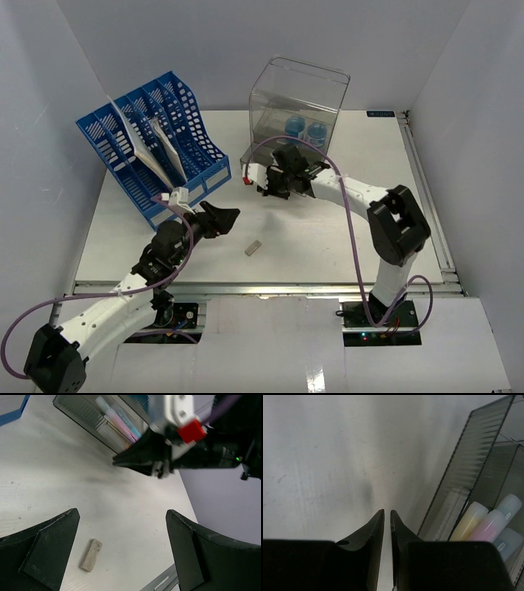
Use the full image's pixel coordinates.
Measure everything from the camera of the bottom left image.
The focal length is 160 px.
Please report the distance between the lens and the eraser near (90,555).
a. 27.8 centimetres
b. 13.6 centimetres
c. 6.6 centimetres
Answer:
a
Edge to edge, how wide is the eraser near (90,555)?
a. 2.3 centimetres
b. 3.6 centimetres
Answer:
a
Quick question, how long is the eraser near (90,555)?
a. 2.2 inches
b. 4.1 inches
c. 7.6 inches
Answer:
a
